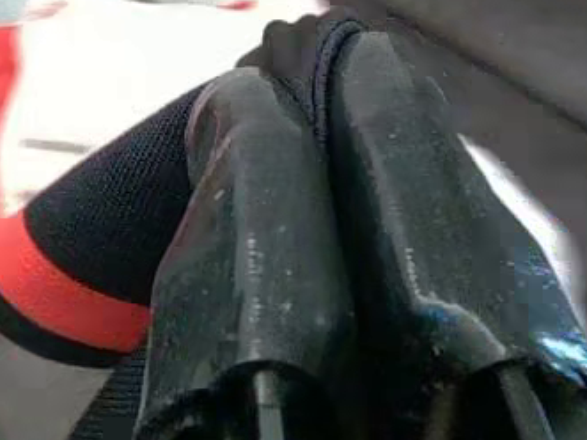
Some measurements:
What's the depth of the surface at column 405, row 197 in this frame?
It's about 6.3 centimeters away.
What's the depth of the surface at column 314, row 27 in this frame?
It's about 8.7 centimeters away.
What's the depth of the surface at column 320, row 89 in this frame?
It's about 8.1 centimeters away.
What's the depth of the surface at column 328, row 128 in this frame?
It's about 7.8 centimeters away.
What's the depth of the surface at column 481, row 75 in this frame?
It's about 104.4 centimeters away.
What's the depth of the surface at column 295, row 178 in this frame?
It's about 6.7 centimeters away.
